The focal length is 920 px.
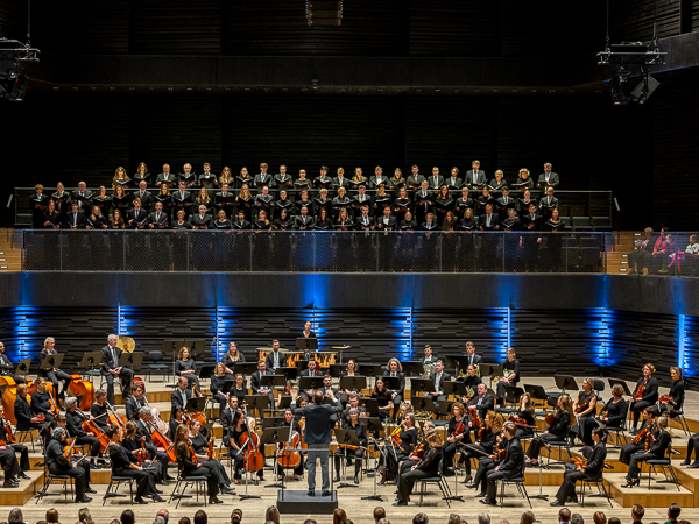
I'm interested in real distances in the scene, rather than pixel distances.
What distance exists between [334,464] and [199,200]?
8.91 metres

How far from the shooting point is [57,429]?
14388 millimetres

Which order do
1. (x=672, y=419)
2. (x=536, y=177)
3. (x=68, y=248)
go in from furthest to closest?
1. (x=536, y=177)
2. (x=68, y=248)
3. (x=672, y=419)

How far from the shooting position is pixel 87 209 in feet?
73.4

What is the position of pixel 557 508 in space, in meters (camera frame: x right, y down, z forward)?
(3.27, 3.89, 14.63)

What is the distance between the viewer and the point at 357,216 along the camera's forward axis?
22380 millimetres

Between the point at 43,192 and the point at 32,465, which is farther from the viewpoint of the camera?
the point at 43,192

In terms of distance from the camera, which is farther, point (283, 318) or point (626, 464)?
point (283, 318)

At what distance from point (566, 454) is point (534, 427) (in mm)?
1215

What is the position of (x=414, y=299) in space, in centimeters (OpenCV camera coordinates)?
(156, 91, 2219)

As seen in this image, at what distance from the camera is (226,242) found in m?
21.7

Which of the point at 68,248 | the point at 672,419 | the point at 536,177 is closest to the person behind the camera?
the point at 672,419

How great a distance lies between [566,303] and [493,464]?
8.31 meters

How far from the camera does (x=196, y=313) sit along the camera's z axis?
73.2 feet

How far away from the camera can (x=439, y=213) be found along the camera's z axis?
22.6 metres

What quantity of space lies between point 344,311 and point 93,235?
20.7 ft

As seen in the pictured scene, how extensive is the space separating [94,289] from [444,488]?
416 inches

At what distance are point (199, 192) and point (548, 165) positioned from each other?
8817 millimetres

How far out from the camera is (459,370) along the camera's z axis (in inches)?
771

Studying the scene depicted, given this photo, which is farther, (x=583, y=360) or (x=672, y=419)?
(x=583, y=360)

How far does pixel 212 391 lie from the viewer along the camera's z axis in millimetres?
17485

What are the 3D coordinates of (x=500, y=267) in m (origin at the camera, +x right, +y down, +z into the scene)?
(3.62, 0.13, 22.18)

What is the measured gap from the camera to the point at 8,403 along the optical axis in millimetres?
16855
